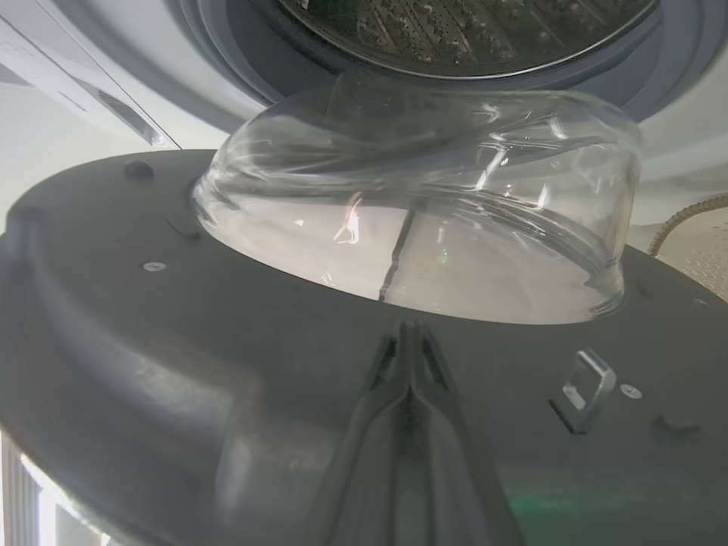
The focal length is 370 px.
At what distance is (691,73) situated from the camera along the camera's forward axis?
0.778 feet

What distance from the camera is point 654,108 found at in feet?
0.895

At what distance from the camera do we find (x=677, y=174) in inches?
13.69

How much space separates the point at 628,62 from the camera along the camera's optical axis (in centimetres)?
28.8

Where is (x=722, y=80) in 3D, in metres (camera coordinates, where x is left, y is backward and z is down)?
(-0.232, -0.224, -0.127)

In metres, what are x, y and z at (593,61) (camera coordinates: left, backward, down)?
(-0.196, -0.314, -0.182)

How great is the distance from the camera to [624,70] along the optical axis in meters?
0.290

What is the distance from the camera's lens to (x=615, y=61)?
299 mm

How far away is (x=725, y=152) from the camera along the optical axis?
293 mm

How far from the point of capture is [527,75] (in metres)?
0.343

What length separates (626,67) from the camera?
0.289 meters
